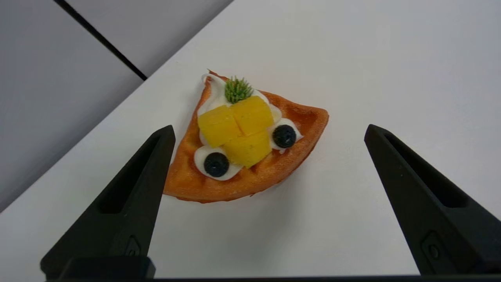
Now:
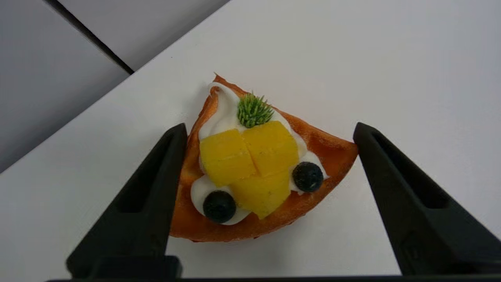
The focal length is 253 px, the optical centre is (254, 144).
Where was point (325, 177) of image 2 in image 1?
[299, 135]
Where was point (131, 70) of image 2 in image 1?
[145, 77]
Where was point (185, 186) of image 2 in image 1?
[189, 155]
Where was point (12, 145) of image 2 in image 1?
[59, 144]
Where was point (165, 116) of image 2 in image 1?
[174, 110]
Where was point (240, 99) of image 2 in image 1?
[226, 83]
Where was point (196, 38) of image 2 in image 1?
[195, 45]
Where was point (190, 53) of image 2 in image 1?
[191, 58]
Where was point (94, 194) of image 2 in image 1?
hidden
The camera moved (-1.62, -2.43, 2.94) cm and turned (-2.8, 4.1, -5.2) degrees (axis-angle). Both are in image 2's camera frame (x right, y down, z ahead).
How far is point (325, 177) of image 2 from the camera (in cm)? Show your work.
Match in image 1: (299, 135)
Lens distortion: small
With the camera's turn undone = (299, 135) rotated by (2.8, -4.1, 5.2) degrees = (282, 126)
Shift in y = 126 - 177 = -51 px
Pixels from centre = 126 - 144 = -18 px
Depth = (focal length * move down - pixels from centre * move ahead) / shift = (253 * (-2.43) - (-18) * 2.94) / (-51) = (-614.79 - (-52.92)) / (-51) = -561.87 / (-51) = 11.0 cm
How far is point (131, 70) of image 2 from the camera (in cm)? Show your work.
Match in image 1: (145, 77)
Lens distortion: small
With the camera's turn undone = (145, 77) rotated by (2.8, -4.1, 5.2) degrees = (128, 50)
Shift in y = 50 - 70 = -20 px
Pixels from centre = 50 - 144 = -94 px
Depth = (focal length * move down - pixels from centre * move ahead) / shift = (253 * (-2.43) - (-94) * 2.94) / (-20) = (-614.79 - (-276.36)) / (-20) = -338.43 / (-20) = 16.9 cm
